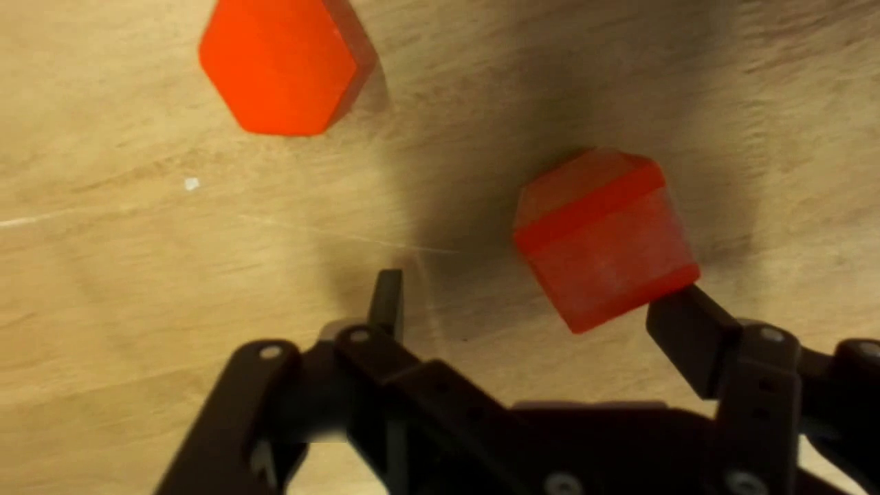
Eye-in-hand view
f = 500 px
Q: Along the viewing direction, how far away is the red block near (600, 239)? A rough figure will do.
A: It's 13 centimetres away.
Q: Grasp planning: width of the red block near (600, 239)? A rough figure will do.
A: I'd say 4 centimetres.
